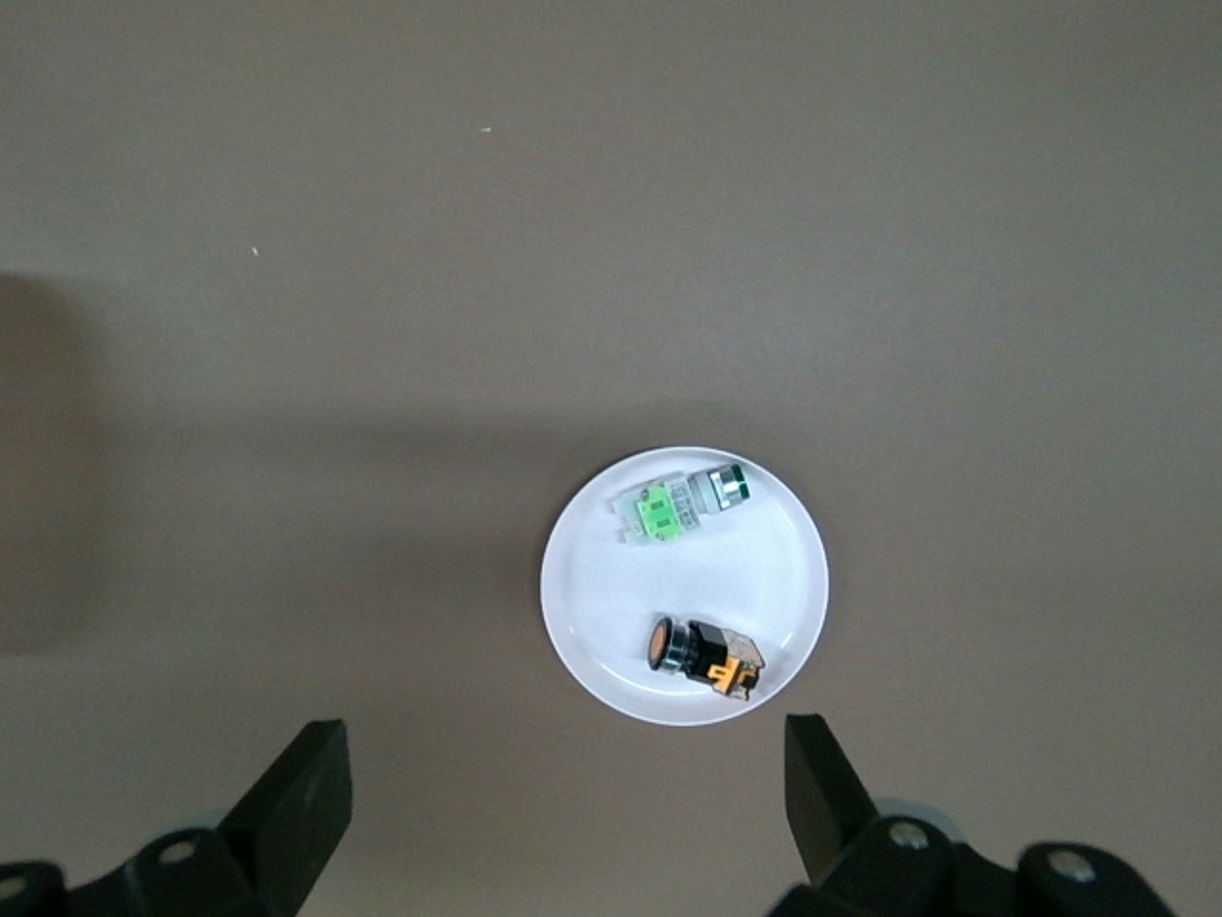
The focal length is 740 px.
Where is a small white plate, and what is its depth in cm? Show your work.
Position in the image: (749, 574)
Edges: (541, 586), (827, 586)
Apparent size = 827 − 541 = 286 px
True size ≈ 18.4 cm
Depth = focal length × true size / apparent size = 740 × 18.4 / 286 = 47.6 cm
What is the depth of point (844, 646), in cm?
49.4
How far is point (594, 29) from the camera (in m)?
0.449
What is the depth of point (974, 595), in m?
0.488
